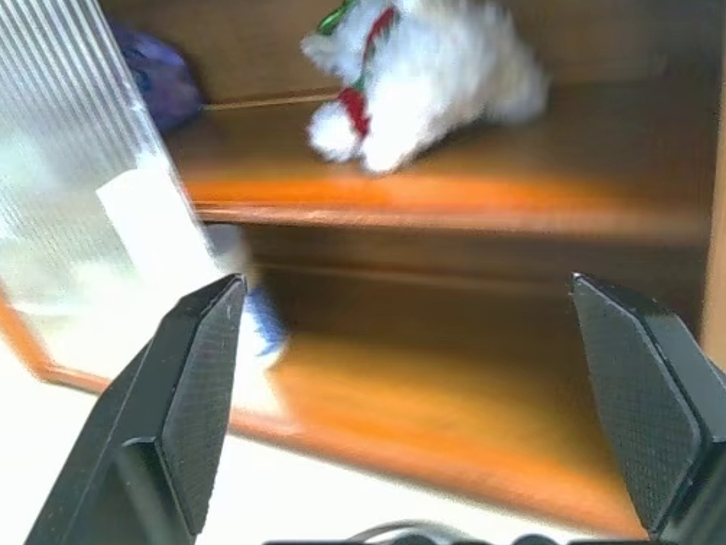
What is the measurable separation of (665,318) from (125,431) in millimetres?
79

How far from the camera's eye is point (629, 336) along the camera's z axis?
89 mm

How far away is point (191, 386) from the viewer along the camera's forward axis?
0.082 metres

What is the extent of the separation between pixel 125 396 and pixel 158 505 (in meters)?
0.015

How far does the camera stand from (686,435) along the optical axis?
73 millimetres

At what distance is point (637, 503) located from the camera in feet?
0.283

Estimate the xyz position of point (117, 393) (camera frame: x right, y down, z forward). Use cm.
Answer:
(-3.3, 1.6, 7.7)

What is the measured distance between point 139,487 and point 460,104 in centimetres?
27.7

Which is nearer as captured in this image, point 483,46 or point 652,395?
point 652,395

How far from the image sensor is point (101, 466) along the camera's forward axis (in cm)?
6.8

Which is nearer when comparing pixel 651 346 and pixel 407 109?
pixel 651 346

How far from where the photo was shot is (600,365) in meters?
0.103

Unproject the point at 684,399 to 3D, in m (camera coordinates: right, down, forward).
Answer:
(0.043, 0.017, 0.076)

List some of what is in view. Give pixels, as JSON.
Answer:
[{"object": "purple box", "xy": [159, 75]}, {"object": "white bottles", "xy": [255, 321]}]

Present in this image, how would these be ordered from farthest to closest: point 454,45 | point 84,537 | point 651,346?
point 454,45, point 651,346, point 84,537

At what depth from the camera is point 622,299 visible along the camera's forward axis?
97 millimetres

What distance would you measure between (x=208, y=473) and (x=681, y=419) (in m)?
0.068

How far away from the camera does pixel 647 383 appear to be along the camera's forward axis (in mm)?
84
